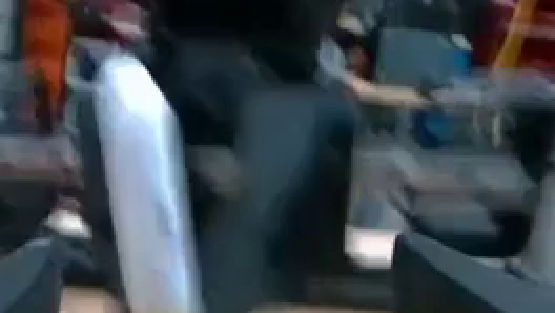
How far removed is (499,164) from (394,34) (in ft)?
6.890

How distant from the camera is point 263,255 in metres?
0.160

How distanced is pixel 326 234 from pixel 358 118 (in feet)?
0.109

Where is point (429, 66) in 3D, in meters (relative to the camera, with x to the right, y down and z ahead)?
(0.479, -0.295, 2.321)

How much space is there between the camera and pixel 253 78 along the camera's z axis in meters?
0.209

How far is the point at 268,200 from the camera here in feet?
0.542

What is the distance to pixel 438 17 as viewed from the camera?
230.9cm

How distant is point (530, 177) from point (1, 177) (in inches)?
6.50

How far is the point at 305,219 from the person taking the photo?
0.190 m

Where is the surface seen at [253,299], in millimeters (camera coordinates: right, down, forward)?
(-6, 32, 155)

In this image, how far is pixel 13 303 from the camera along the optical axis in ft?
0.249

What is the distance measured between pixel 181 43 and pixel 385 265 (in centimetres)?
50.5

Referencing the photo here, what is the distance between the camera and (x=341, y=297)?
0.609 meters

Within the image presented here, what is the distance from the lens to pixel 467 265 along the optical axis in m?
0.097

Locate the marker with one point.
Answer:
(150,238)
